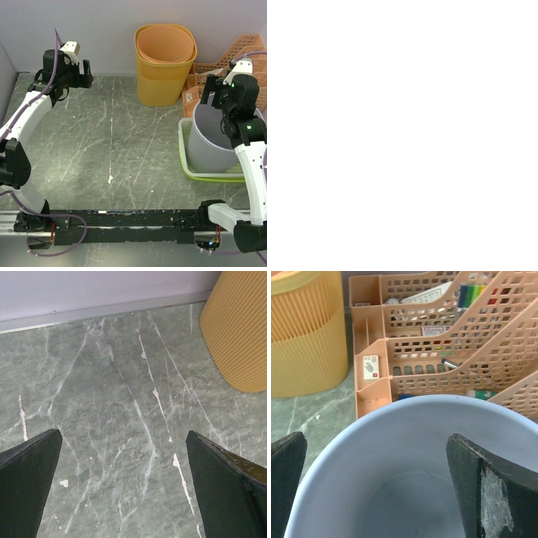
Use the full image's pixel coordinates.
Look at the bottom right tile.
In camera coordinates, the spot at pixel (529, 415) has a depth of 460 mm.
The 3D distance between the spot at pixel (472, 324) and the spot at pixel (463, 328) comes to 22 mm.
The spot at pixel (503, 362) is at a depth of 442 mm.
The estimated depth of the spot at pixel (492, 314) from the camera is 453 mm.
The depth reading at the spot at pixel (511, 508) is 75 mm.
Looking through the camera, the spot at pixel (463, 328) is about 488 mm away.
